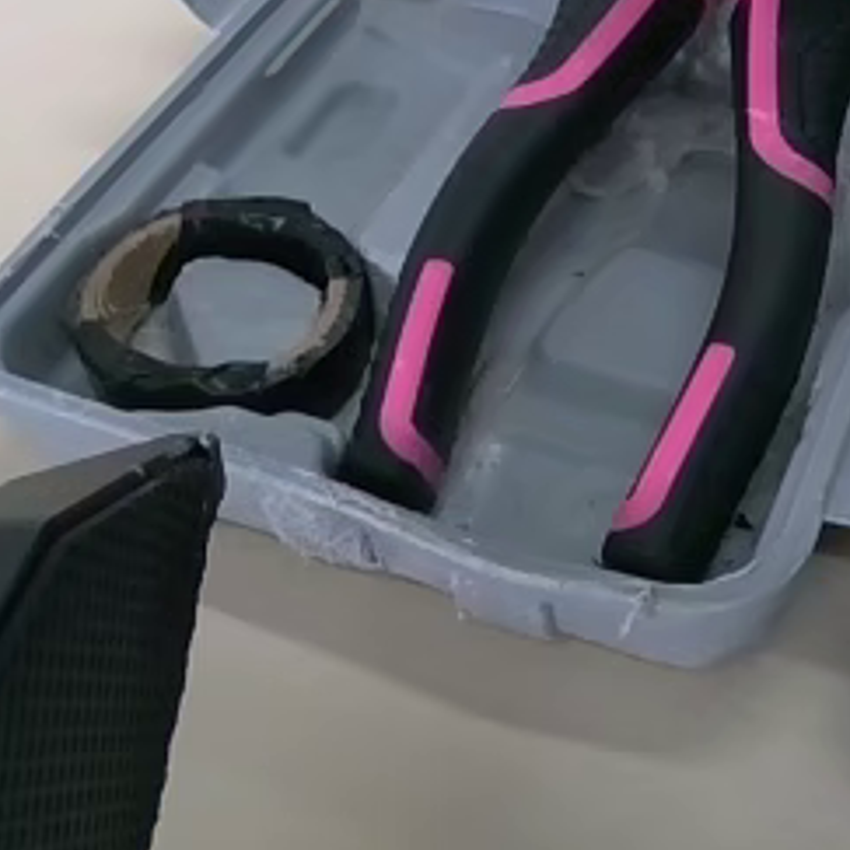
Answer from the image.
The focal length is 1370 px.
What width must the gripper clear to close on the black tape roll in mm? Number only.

42

